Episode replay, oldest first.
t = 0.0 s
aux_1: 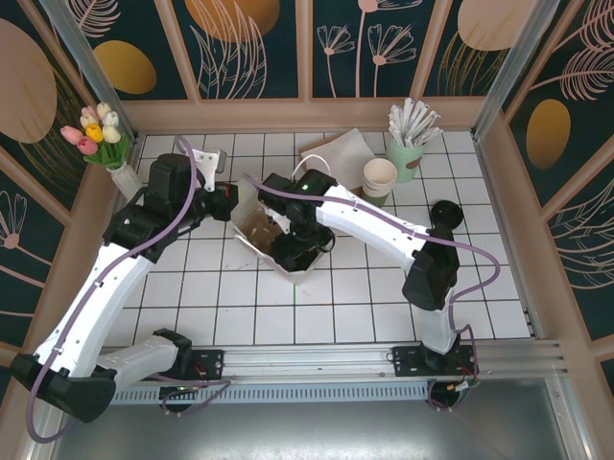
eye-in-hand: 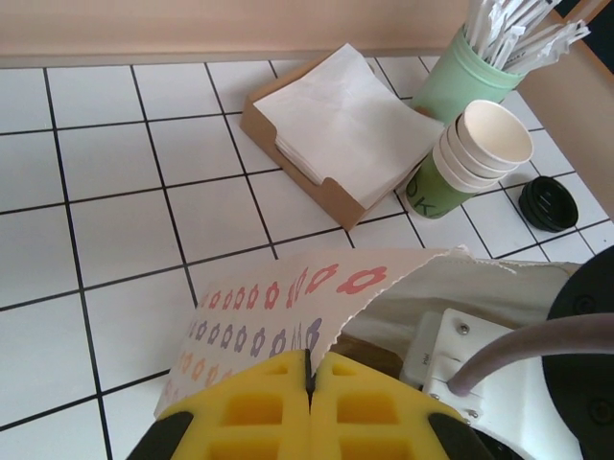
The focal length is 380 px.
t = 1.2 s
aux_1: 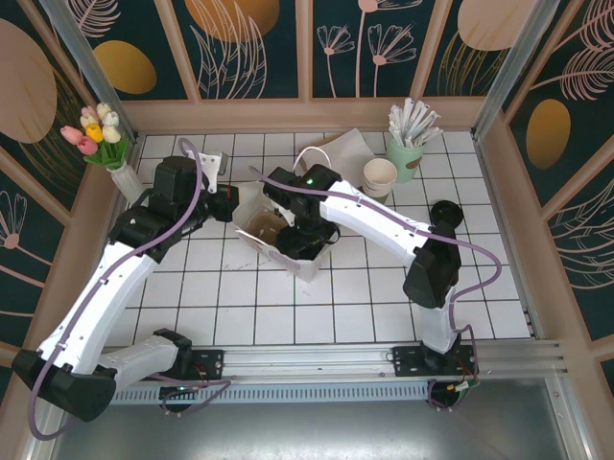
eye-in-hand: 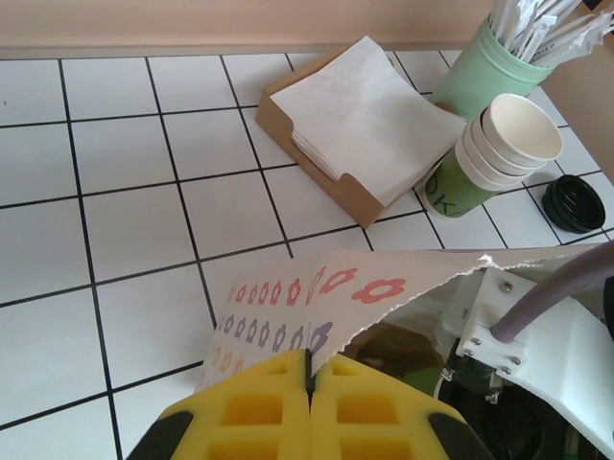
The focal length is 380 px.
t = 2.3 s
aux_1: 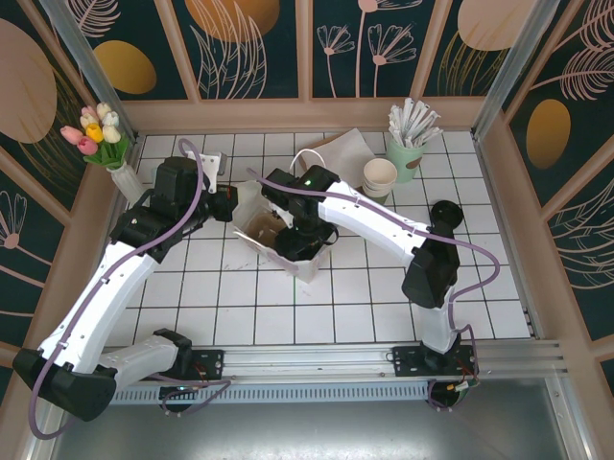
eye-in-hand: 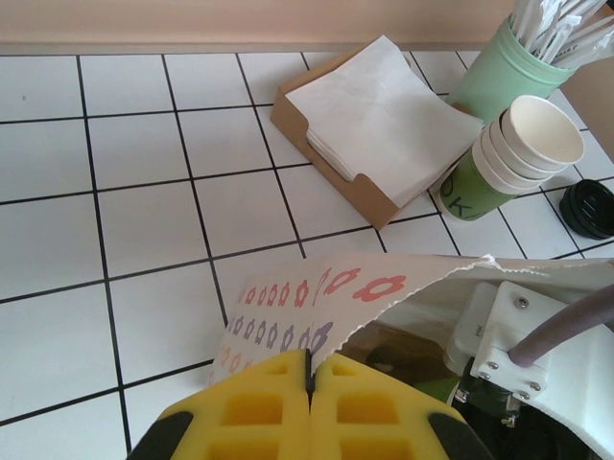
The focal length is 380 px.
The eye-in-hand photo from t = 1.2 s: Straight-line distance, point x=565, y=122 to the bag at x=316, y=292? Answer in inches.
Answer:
30.5 in
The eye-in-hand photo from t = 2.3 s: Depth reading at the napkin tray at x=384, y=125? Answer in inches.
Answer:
18.9 in
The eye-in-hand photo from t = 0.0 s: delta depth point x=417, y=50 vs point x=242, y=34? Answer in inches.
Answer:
5.6 in
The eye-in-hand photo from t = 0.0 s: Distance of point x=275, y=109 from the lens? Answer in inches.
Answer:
18.9 in
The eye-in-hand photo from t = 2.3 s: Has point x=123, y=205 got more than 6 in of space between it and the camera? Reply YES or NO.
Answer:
YES
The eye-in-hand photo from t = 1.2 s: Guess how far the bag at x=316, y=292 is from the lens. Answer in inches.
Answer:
4.8 in
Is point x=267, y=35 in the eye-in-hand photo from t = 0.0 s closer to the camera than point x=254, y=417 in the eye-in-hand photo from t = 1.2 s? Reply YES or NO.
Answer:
NO
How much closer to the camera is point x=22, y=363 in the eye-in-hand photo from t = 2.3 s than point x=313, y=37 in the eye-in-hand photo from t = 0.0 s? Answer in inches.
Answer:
12.3 in
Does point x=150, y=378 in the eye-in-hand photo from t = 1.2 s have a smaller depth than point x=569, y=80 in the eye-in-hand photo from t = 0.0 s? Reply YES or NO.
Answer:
YES
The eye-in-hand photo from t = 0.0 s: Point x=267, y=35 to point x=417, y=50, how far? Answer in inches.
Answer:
11.9 in
